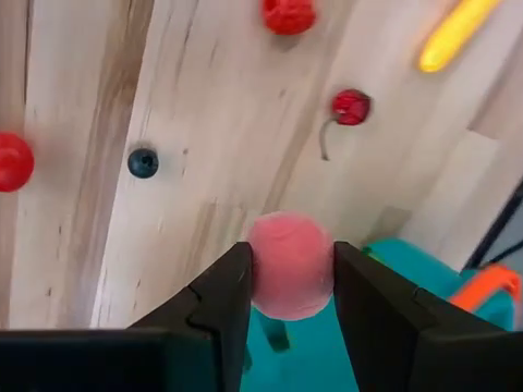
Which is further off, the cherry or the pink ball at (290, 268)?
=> The cherry.
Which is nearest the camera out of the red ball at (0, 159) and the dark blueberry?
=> The red ball.
